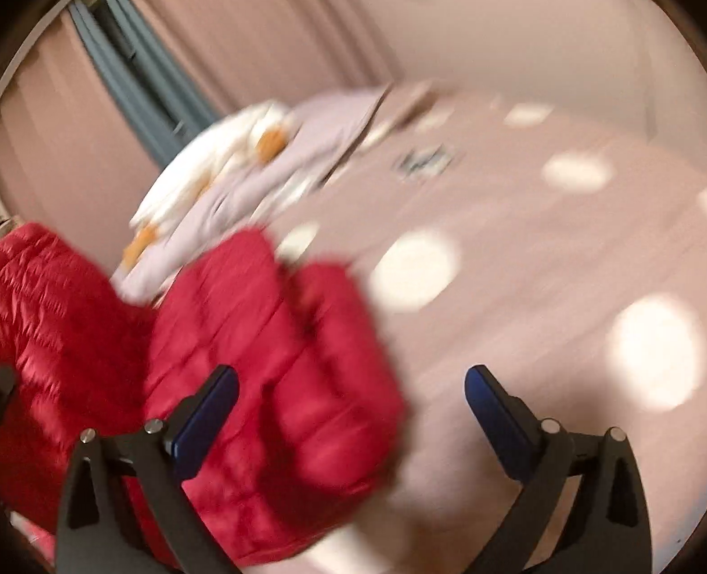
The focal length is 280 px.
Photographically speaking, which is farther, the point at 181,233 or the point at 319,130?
the point at 319,130

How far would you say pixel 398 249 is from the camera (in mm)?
238

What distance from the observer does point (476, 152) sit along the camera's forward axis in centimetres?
28.3

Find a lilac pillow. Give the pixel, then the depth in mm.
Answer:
(272, 175), 509 mm

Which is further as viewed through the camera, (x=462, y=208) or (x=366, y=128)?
(x=366, y=128)

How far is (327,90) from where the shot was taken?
1.106m

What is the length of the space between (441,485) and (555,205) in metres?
0.219

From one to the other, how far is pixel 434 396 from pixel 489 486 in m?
0.061

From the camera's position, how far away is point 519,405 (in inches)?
2.84

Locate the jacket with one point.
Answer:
(245,382)

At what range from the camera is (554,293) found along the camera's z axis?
13.7 centimetres

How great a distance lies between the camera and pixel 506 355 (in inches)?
5.24

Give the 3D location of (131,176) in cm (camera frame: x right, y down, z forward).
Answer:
(-115.3, -57.5, 99.7)

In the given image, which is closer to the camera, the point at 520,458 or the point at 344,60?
the point at 520,458

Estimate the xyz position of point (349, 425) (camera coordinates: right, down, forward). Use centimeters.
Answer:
(-0.2, 6.2, 11.3)

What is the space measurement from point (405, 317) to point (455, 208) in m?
0.120

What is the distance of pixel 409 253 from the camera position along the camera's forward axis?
228 millimetres

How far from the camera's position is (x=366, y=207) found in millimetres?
317

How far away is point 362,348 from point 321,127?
0.642 metres
